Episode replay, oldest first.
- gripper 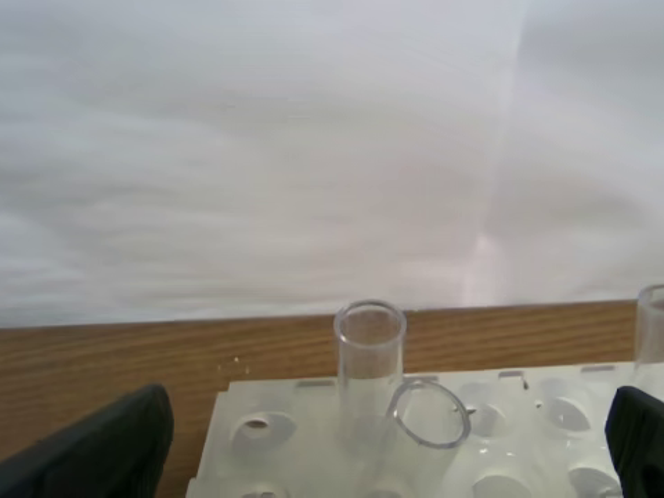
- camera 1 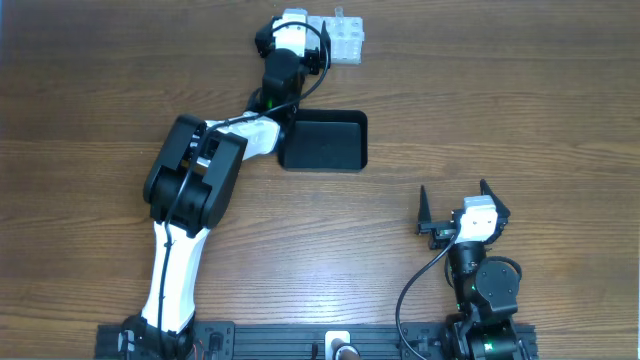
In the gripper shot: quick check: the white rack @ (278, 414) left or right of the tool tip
left

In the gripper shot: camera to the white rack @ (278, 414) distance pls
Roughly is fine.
132 millimetres

